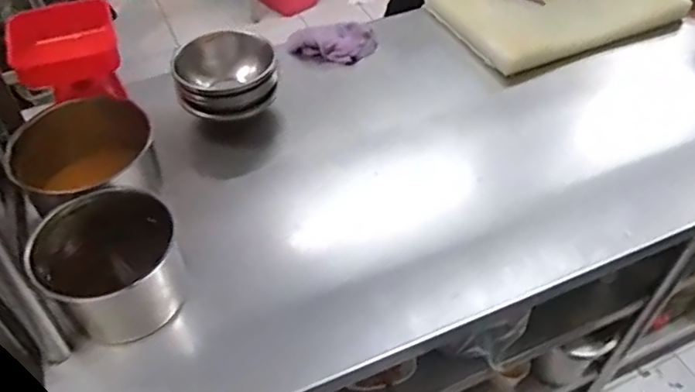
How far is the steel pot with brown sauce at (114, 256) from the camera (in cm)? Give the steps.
Edge pixels: (24, 265), (185, 266)
Physical size ~ 20.3 cm
Size in pixels = sqrt((185 - 24)**2 + (266 - 265)**2) = 161 px
Focal length ~ 600 px
Depth = focal length * physical size / size in pixels = 600 * 20.3 / 161 = 75.7 cm
